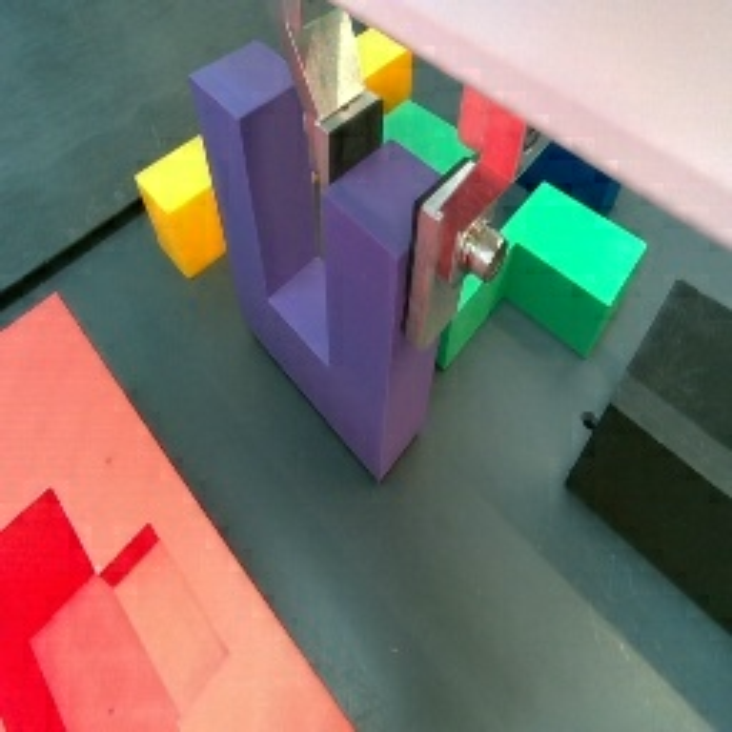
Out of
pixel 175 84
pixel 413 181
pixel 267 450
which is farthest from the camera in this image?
pixel 175 84

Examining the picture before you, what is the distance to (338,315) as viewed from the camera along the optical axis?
166mm

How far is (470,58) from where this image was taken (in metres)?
0.070

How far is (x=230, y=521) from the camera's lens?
19.3 cm

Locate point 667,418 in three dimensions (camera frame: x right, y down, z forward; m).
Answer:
(0.143, 0.017, 0.205)

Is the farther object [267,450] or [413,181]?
[267,450]

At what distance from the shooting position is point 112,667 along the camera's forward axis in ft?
0.520

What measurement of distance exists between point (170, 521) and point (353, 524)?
80 millimetres

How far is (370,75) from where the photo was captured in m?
0.299

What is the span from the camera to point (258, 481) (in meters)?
0.202

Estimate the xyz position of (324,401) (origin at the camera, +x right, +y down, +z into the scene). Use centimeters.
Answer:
(-1.5, 1.1, 20.8)

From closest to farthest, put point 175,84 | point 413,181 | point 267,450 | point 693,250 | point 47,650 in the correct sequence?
point 413,181 → point 47,650 → point 267,450 → point 693,250 → point 175,84

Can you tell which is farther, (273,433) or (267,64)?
(273,433)

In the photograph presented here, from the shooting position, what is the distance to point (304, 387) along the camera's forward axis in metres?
0.216

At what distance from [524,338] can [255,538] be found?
15.5cm

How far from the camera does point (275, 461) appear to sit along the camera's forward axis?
20.6cm

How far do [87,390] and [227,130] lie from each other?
3.42 inches

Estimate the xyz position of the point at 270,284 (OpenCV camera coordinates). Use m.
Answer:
(-0.040, -0.029, 0.206)

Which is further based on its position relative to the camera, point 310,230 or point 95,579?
point 310,230

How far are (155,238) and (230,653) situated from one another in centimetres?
22.2

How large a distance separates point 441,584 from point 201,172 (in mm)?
202

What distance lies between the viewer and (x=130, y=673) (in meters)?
0.158

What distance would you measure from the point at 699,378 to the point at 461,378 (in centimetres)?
10.5
